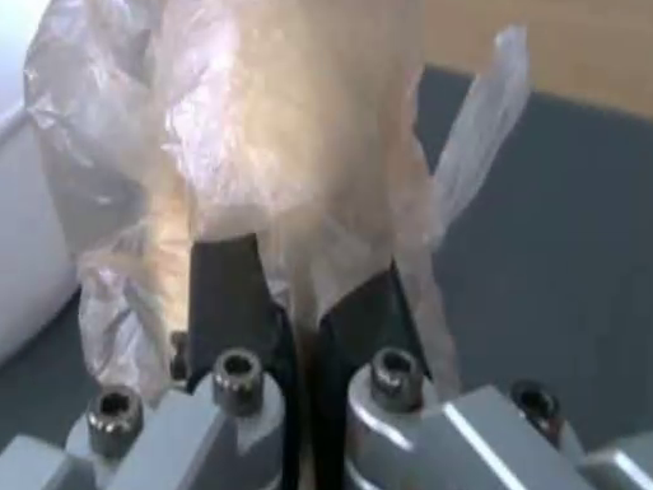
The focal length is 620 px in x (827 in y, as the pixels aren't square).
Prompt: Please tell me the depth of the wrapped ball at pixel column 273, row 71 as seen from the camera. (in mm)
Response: It's 117 millimeters away.

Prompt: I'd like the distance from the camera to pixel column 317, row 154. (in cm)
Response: The camera is 11.5 centimeters from pixel column 317, row 154.

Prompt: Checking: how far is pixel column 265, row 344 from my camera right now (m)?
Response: Estimated at 0.100 meters.

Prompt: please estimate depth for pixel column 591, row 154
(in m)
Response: About 0.343 meters from the camera.

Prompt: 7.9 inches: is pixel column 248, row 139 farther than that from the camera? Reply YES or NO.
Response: NO.

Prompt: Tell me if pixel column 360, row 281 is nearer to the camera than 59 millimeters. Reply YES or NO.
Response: NO.

